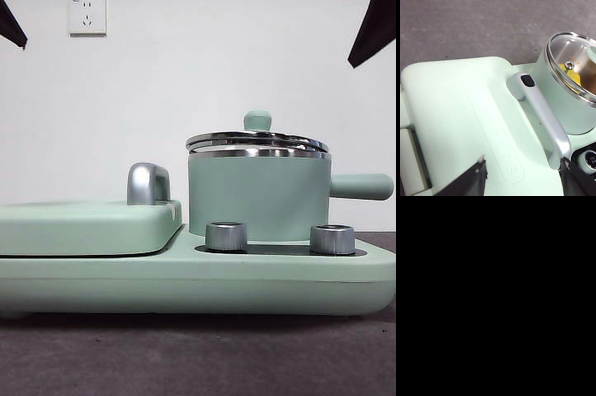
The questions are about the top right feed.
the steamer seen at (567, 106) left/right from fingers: Right 2.5 in.
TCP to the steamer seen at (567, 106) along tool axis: 7.2 in.
